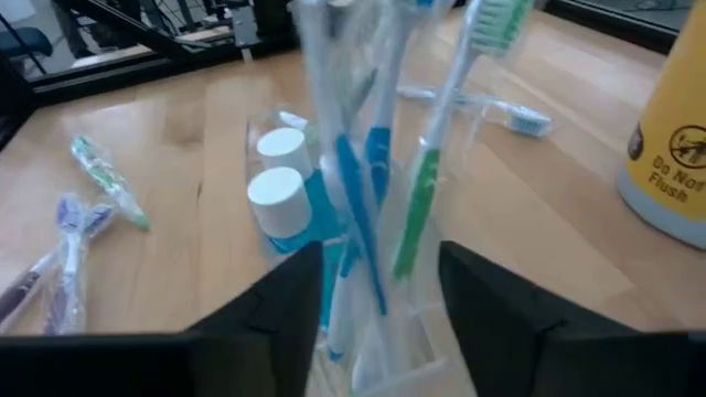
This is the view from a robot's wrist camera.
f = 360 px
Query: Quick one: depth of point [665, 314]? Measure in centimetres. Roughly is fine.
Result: roughly 18 cm
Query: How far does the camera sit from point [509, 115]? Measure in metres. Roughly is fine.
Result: roughly 0.30 m
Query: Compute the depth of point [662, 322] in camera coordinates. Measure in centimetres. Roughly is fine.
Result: roughly 17 cm
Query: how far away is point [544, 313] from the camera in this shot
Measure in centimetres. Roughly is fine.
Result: roughly 6 cm
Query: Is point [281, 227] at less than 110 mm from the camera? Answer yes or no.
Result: no
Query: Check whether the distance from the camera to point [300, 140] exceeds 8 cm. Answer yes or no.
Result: yes
